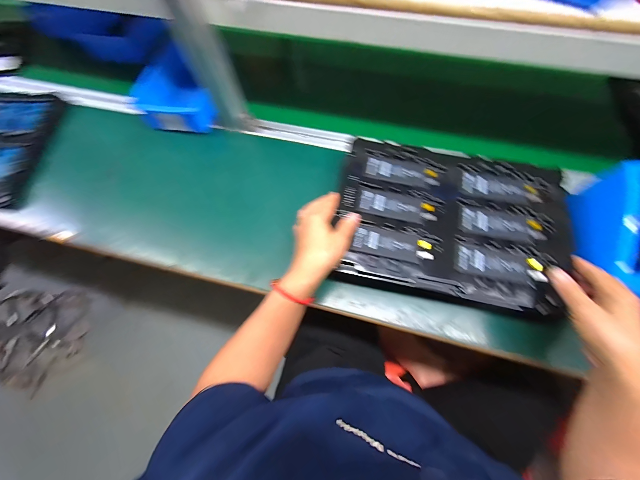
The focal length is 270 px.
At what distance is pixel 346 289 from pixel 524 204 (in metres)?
0.293

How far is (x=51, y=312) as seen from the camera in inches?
43.58

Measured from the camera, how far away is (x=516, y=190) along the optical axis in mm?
409

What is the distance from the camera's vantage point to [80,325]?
114.2 cm

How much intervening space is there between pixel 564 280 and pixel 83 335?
5.177 ft

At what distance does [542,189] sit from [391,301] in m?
0.284

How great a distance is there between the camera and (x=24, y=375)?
102.9cm

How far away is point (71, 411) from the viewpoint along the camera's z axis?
42.73 inches

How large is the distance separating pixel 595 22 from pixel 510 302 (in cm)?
33.1

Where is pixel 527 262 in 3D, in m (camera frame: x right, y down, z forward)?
(0.286, 0.030, 0.368)

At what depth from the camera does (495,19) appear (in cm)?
31.9

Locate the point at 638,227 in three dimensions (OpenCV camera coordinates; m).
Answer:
(0.418, -0.017, 0.350)

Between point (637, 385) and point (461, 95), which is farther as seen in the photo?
point (461, 95)

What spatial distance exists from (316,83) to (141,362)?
1.444 metres

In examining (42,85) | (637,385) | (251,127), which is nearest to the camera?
(637,385)

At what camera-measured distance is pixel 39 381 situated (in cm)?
103.4

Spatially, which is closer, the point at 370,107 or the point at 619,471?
the point at 619,471

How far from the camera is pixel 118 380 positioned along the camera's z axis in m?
1.224

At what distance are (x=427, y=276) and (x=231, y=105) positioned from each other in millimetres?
451

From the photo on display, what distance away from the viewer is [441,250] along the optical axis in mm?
380

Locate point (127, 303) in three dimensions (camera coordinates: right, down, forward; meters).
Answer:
(-0.893, 0.294, 1.260)

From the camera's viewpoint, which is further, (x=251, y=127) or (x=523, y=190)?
(x=251, y=127)

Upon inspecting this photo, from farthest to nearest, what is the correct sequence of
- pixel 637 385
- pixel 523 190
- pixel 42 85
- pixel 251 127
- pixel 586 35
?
pixel 42 85 → pixel 251 127 → pixel 523 190 → pixel 586 35 → pixel 637 385
